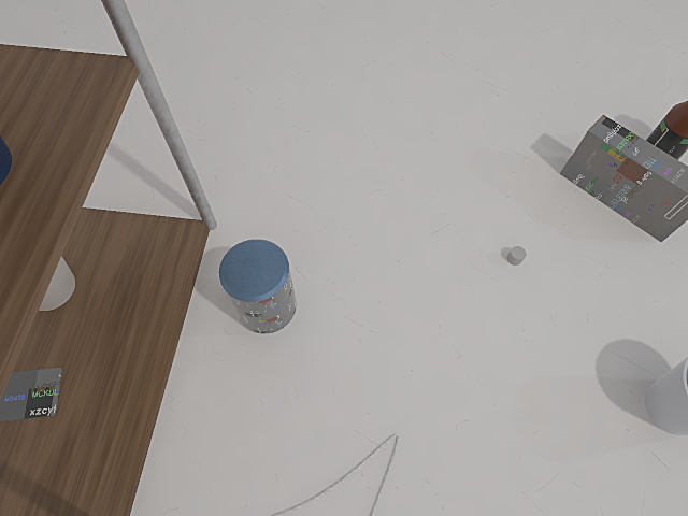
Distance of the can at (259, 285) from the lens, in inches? about 20.4 inches
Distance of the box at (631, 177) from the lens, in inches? about 25.1 inches
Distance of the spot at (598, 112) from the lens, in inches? about 30.6 inches
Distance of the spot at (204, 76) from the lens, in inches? about 31.6 inches
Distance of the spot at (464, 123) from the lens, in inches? about 30.1 inches
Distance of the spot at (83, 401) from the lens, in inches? about 22.0 inches
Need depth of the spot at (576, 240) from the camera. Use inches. about 26.5 inches
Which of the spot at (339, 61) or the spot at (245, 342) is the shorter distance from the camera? the spot at (245, 342)
